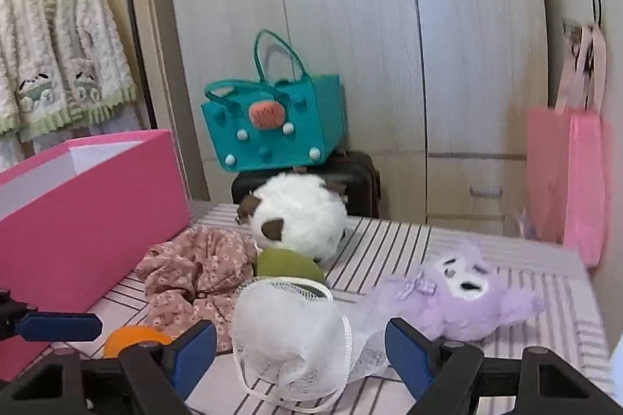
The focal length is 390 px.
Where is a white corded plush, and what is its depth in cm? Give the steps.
Position in the image: (314, 213)
Edges: (257, 204), (344, 225)
Apparent size = sqrt((344 - 257)^2 + (225 - 204)^2) = 89 px
Actual size: about 7.2 cm
Depth = focal length * actual size / apparent size = 390 * 7.2 / 89 = 31.6 cm
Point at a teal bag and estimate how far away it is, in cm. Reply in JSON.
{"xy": [308, 127], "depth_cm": 87.0}
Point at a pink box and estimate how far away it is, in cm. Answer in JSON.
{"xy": [56, 229], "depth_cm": 26.0}
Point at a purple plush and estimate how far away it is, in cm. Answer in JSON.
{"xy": [457, 297], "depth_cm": 21.3}
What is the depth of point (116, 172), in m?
0.32
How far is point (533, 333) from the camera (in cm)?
22.1
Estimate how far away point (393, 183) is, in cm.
108.2
